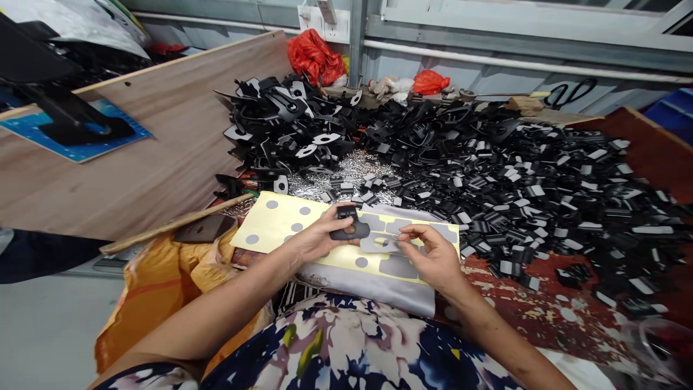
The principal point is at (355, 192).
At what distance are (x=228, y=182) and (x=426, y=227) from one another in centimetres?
48.4

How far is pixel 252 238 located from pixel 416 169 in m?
0.480

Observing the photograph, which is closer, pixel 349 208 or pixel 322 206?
pixel 349 208

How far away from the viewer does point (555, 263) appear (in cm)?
40.4

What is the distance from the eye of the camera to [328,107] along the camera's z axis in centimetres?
53.5

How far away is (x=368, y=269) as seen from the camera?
0.348 meters

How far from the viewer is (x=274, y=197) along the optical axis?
0.417 meters

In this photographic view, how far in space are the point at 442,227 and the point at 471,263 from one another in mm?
125

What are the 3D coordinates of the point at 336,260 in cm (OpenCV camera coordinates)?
(-4.0, 18.9, 35.5)

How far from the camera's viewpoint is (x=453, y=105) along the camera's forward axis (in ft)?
1.752

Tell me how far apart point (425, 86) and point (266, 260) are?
808mm

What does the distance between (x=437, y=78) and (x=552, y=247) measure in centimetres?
74.2

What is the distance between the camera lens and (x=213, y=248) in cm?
34.4

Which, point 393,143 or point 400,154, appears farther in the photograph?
point 393,143

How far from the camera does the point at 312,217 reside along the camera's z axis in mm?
414

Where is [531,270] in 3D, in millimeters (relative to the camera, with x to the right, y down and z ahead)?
(401, 235, 387)

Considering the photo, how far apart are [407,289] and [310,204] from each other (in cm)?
31.9

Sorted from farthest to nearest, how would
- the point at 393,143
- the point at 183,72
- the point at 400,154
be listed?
1. the point at 393,143
2. the point at 400,154
3. the point at 183,72

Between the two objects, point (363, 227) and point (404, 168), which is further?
point (404, 168)

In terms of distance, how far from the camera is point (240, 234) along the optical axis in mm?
381

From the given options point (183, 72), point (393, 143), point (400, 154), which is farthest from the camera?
point (393, 143)

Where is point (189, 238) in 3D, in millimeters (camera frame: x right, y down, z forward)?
(-344, 125, 352)

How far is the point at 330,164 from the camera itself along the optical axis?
49.0 cm
